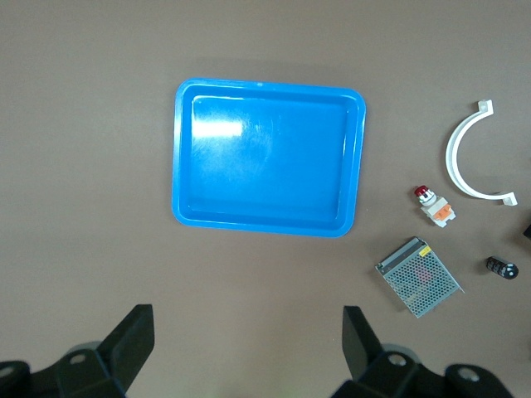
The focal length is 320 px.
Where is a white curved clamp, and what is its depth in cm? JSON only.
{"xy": [485, 105], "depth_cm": 55.9}
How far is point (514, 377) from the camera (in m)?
0.654
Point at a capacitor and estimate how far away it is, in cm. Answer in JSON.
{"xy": [496, 264], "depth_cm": 58.8}
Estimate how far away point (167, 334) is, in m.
0.658
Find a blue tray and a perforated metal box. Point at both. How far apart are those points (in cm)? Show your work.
Blue tray: at (268, 152), depth ≈ 60.0 cm
Perforated metal box: at (413, 271), depth ≈ 58.8 cm
Difference across the image ≈ 34.5 cm
Depth difference = 60.0 − 58.8 = 1.2 cm
Straight-line distance = √(difference across the image² + depth difference²) = √(34.5² + 1.2²) = 34.5 cm
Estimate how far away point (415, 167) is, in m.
0.598
